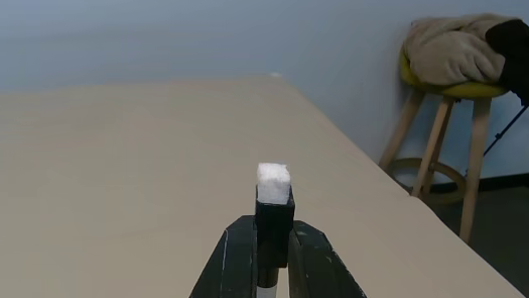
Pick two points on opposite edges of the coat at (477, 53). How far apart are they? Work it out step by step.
Actual size ≈ 20.2 cm
Endpoints: (471, 80), (486, 14)
Size in pixels = √((486 − 471)² + (80 − 14)²) = 68 px
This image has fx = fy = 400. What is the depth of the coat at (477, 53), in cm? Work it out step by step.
Distance = focal length × actual size / size in pixels = 400 × 20.2 / 68 = 118.8 cm
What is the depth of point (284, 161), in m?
0.592
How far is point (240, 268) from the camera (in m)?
0.097
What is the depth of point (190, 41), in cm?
123.9
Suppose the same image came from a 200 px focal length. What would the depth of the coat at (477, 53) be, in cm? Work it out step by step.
Distance = focal length × actual size / size in pixels = 200 × 20.2 / 68 = 59.4 cm
